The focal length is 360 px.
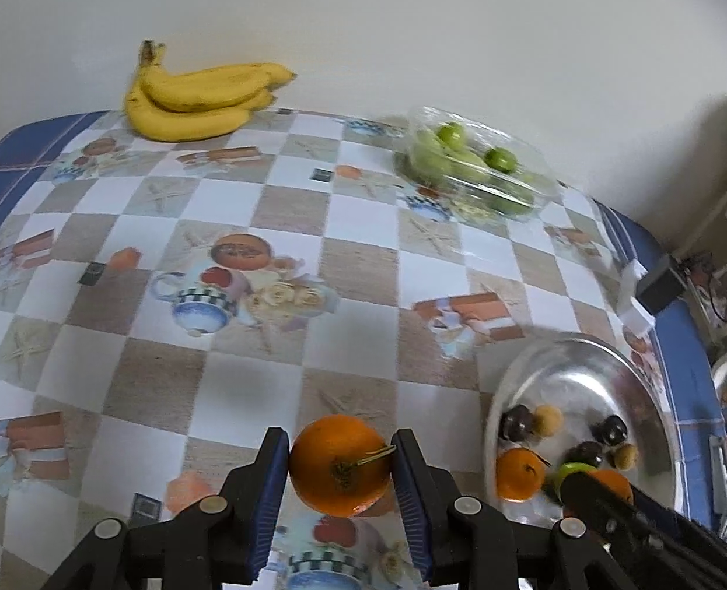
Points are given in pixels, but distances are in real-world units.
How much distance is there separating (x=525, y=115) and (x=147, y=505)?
1.996 feet

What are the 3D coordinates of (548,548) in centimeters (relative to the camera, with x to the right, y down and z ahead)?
(4.3, 5.4, 5.7)

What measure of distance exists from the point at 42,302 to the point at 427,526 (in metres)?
0.33

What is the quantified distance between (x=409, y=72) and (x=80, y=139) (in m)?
0.46

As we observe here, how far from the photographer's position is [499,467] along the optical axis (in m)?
0.20

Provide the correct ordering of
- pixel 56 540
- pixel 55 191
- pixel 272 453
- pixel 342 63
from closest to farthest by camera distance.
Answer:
pixel 272 453 < pixel 56 540 < pixel 55 191 < pixel 342 63

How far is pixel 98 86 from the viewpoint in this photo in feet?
1.25

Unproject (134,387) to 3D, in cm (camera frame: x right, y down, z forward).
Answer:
(-15.4, 5.8, 20.0)

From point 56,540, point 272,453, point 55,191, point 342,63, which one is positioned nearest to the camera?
point 272,453

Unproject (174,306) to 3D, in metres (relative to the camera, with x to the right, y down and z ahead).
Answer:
(-0.141, 0.005, 0.242)

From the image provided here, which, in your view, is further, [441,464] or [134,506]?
[441,464]

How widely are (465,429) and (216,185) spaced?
31.4 cm

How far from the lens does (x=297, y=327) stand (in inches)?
10.02

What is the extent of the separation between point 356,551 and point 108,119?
0.61 meters

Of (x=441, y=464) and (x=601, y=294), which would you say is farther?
(x=601, y=294)

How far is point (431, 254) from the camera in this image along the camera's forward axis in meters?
0.33

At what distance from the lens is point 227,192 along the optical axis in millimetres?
323

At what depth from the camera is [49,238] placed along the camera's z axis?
0.25m

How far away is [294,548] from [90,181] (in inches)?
16.36

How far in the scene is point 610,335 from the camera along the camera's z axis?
0.33 meters

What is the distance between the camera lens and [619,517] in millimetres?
92

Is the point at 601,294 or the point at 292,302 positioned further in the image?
the point at 601,294

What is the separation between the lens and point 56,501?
0.448 feet
